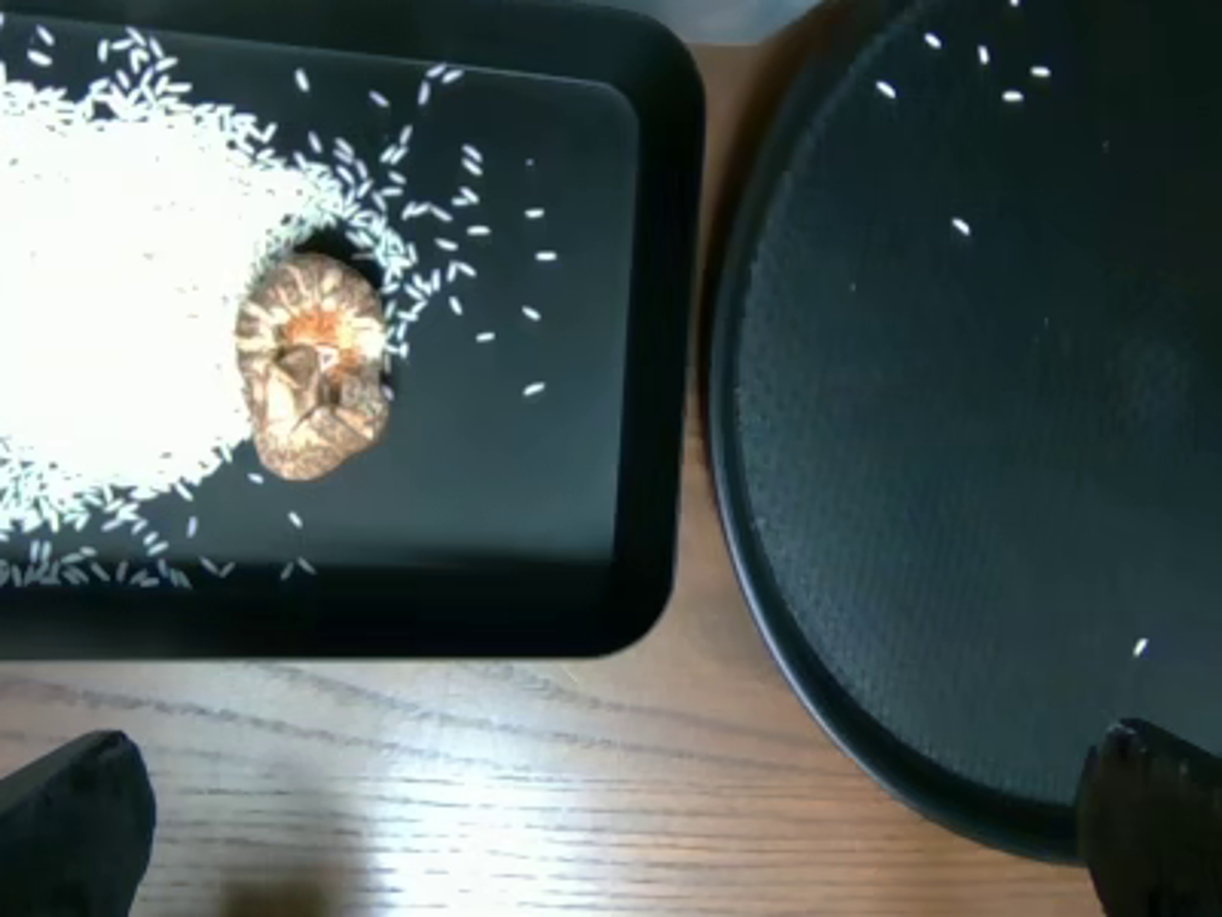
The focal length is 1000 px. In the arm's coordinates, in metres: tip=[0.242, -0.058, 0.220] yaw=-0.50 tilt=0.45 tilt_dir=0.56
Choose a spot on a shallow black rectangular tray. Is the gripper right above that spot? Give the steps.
Shallow black rectangular tray: at (493, 539)
Going straight down, the gripper lands at: (449, 485)
Error right in the picture ≈ 0.014 m
Error up in the picture ≈ -0.017 m
Picture right, in the arm's axes = (cos(yaw), sin(yaw)) = (cos(-0.50), sin(-0.50)) = (0.878, -0.479)
Picture up, in the arm's axes = (-sin(yaw), cos(yaw)) = (0.479, 0.878)
Move = error right × picture right + error up × picture up = 0.014 × (0.878, -0.479) + (-0.017) × (0.479, 0.878) = (0.004, -0.022) m
New position = tip + move = (0.242, -0.058) + (0.004, -0.022) = (0.246, -0.080) m
Length of the move = √(0.004² + (-0.022)²) = 0.022 m
Lined up (within 0.02 m)? 0.022 ≥ 0.02, so no
